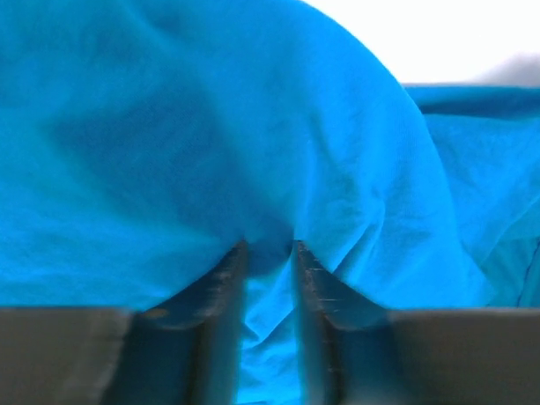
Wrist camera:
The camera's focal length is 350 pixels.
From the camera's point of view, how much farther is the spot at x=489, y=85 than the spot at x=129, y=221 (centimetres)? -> 2.2cm
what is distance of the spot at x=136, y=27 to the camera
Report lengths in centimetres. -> 11.1cm
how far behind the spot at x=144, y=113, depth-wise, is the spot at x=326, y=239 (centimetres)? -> 3.0cm
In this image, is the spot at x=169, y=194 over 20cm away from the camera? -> no
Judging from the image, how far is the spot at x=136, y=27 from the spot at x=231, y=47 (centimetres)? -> 3.1cm
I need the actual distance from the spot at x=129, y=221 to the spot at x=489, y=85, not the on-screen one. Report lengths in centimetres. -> 17.0cm
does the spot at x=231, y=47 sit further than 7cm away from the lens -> yes
